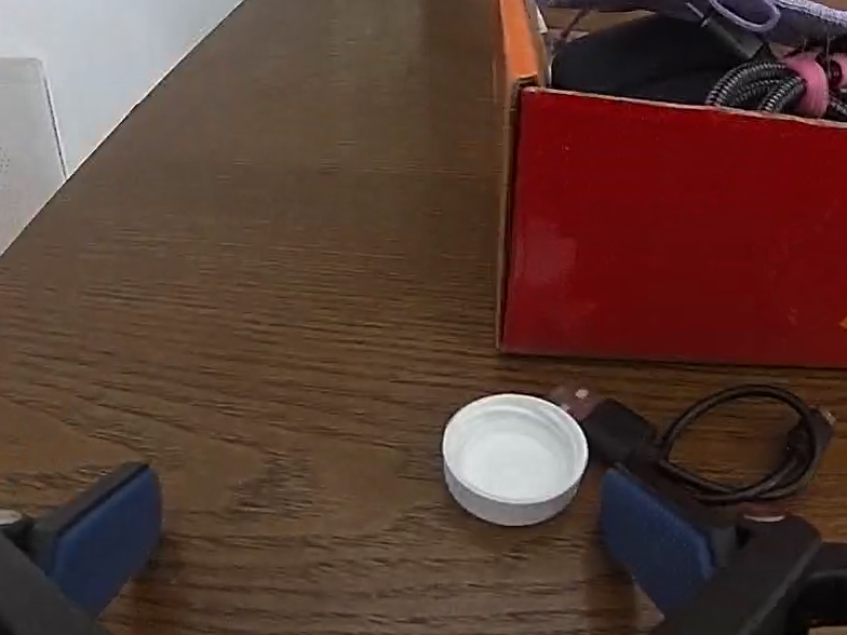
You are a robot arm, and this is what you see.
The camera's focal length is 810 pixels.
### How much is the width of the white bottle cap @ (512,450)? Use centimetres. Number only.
2.9

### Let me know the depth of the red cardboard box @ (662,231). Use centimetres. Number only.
16.5

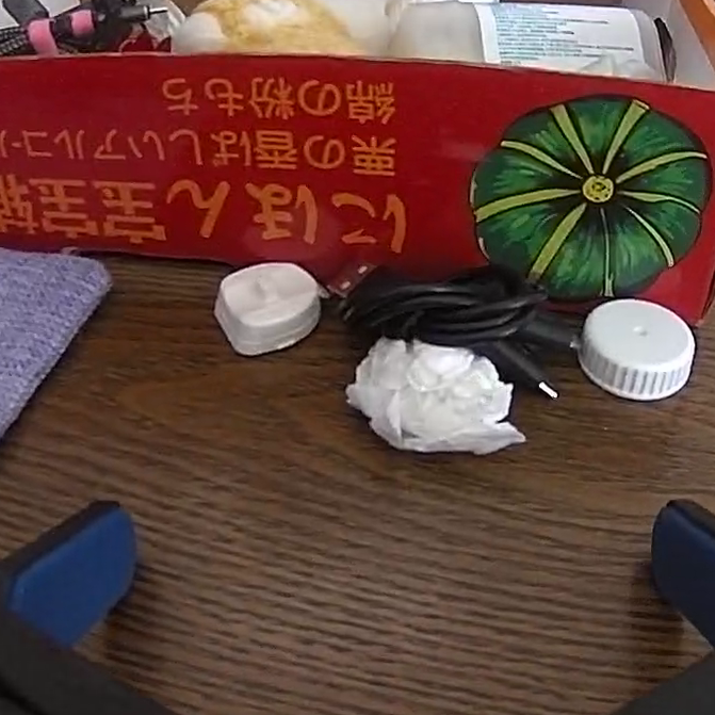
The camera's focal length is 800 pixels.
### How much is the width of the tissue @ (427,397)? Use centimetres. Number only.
2.3

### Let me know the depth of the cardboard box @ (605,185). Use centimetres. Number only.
18.4

